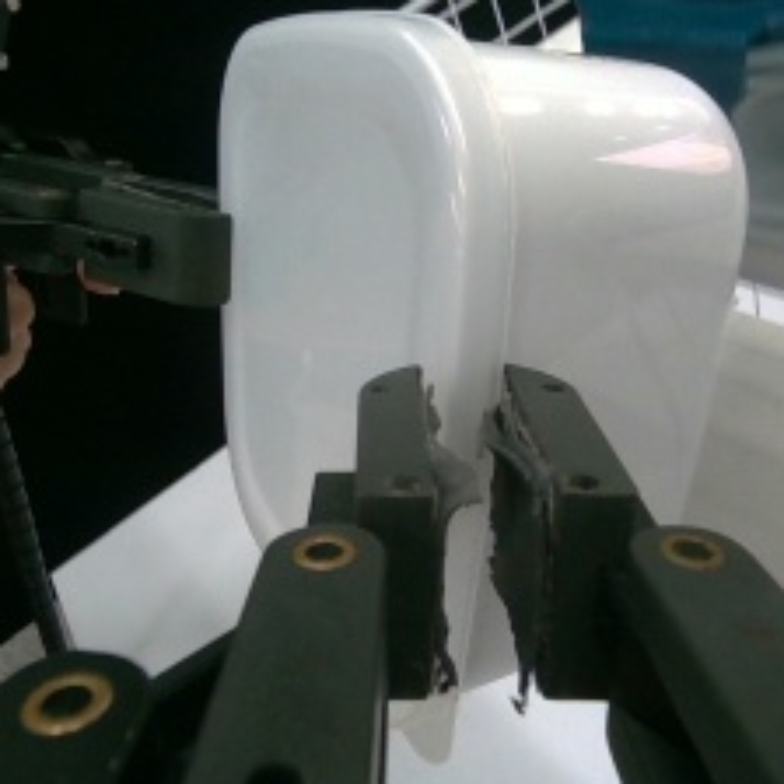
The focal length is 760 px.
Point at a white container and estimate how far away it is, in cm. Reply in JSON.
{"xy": [484, 194], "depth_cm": 10.9}
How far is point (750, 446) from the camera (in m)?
0.39
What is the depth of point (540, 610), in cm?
7.7
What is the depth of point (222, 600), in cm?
47.7
